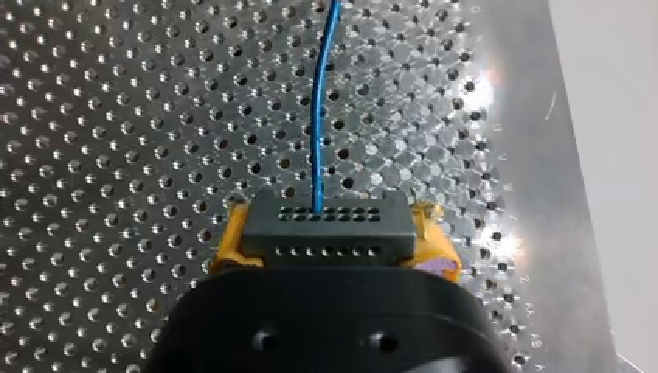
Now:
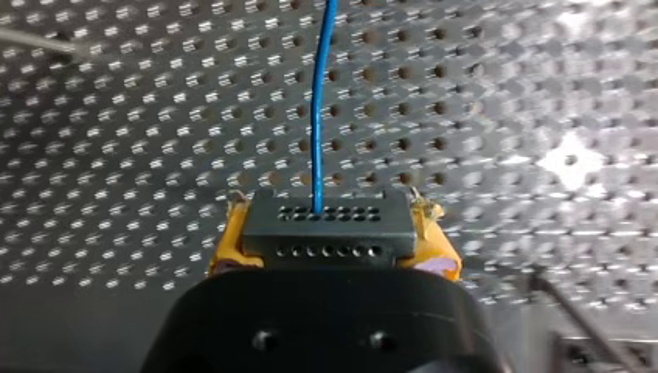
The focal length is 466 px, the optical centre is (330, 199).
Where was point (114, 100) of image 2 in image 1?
[8, 283]
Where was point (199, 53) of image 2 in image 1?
[85, 232]
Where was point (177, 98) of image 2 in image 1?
[67, 274]
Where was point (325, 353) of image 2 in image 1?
on the gripper
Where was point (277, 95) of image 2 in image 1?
[158, 259]
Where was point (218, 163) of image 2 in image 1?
[109, 328]
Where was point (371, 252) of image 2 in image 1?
moved
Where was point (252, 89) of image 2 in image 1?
[135, 257]
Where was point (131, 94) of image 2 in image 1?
[23, 275]
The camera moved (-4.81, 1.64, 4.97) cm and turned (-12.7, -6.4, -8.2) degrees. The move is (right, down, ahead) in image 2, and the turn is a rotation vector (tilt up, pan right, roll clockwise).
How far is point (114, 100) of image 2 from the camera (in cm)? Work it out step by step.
Match in image 1: (8, 283)
Lens distortion: small
Corrected for the turn = (8, 283) rotated by (12.7, 6.4, 8.2) degrees = (80, 137)
Parallax in y = 137 − 100 = 37 px
Pixels from centre = 137 − 199 = -62 px
Depth = (focal length × move down − pixels from centre × move ahead) / parallax = (466 × 1.64 − (-62) × 4.97) / 37 = (764.24 − (-308.14)) / 37 = 1072.38 / 37 = 29.0 cm
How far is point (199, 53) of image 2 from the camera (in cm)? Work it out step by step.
Match in image 1: (85, 232)
Lens distortion: small
Corrected for the turn = (85, 232) rotated by (12.7, 6.4, 8.2) degrees = (150, 99)
Parallax in x = 150 − 199 = -49 px
Pixels from centre = 150 − 330 = -180 px
Depth = (focal length × move right − pixels from centre × move ahead) / parallax = (466 × (-4.81) − (-180) × 4.97) / (-49) = (-2241.46 − (-894.6)) / (-49) = -1346.86 / (-49) = 27.5 cm
